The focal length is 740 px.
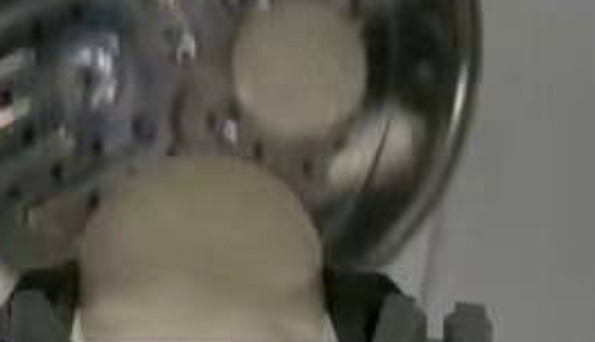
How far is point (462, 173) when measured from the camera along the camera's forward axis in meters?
0.605

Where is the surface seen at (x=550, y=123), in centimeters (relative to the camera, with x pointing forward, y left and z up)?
(60.8, -19.1, 3.8)

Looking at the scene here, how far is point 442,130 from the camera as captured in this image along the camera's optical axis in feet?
1.239

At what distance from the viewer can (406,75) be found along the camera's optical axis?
1.279 feet

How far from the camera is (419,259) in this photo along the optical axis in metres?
0.622

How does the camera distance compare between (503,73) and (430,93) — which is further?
(503,73)

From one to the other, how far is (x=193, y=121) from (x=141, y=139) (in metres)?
0.030

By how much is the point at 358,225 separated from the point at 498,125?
0.877 feet

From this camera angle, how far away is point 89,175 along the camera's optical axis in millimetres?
382

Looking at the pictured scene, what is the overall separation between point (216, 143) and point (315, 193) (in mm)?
59

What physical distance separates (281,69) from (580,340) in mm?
350

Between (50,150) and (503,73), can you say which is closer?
(50,150)

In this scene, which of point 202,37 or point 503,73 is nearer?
point 202,37

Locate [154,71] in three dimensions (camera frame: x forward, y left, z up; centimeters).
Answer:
(39.4, 7.7, 5.4)

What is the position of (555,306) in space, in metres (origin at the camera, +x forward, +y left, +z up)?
(0.601, -0.187, -0.099)

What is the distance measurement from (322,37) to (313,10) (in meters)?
0.018

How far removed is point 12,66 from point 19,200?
0.229 feet

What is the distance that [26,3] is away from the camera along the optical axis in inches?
14.49

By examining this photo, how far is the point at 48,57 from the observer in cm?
37.4

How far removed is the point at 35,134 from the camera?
0.372 metres

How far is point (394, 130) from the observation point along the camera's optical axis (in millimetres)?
386
